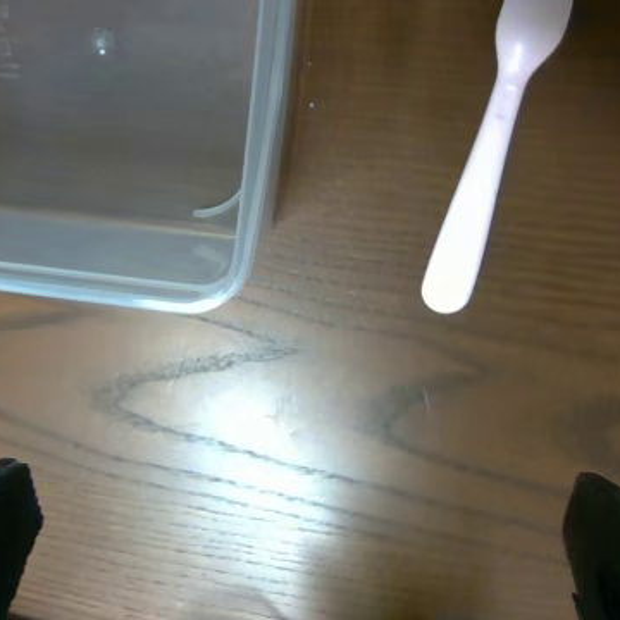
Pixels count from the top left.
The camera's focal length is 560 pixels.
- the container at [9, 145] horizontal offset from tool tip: left: 13.7 cm
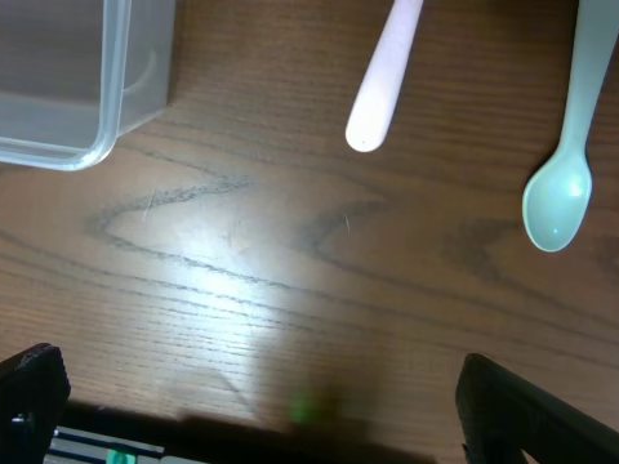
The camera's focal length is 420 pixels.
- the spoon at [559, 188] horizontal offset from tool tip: right: 16.3 cm
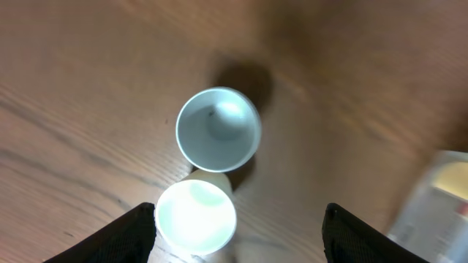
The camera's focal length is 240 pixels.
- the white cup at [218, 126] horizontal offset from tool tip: left: 2.2 cm
